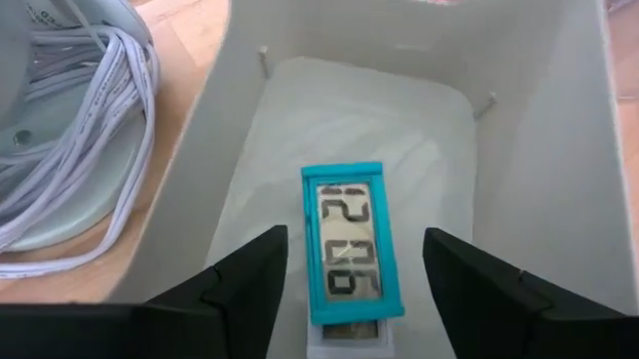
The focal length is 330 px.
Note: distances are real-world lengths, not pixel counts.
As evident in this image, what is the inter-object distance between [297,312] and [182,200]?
0.071 meters

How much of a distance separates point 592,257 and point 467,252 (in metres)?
0.039

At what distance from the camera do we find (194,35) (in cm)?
20.8

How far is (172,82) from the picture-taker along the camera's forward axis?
0.194m

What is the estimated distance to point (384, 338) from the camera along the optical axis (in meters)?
0.129

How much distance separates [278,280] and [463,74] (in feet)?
0.502

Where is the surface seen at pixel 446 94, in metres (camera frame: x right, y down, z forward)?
(0.074, -0.049, 0.192)

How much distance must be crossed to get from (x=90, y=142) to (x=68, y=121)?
37 mm

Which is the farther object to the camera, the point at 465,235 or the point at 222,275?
the point at 465,235

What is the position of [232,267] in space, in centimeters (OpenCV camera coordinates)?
(-1.9, 2.0, 7.4)

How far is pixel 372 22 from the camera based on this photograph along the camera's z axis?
173 millimetres

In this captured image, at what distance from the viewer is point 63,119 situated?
0.163 m

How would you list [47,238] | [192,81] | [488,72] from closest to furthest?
[47,238], [488,72], [192,81]

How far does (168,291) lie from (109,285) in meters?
0.112

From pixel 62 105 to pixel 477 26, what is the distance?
208 millimetres

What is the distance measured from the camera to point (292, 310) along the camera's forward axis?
5.86 inches

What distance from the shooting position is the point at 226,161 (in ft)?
0.523

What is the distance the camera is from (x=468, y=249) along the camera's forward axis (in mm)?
85

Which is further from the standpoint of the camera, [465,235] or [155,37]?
[155,37]

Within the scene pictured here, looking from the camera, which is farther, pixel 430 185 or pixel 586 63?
pixel 430 185

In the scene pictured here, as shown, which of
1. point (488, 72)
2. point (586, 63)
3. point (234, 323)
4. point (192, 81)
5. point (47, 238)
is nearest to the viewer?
point (234, 323)

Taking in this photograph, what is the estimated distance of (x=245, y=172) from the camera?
0.566 ft

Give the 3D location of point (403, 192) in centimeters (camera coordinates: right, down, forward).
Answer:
(4.3, 0.7, 17.2)
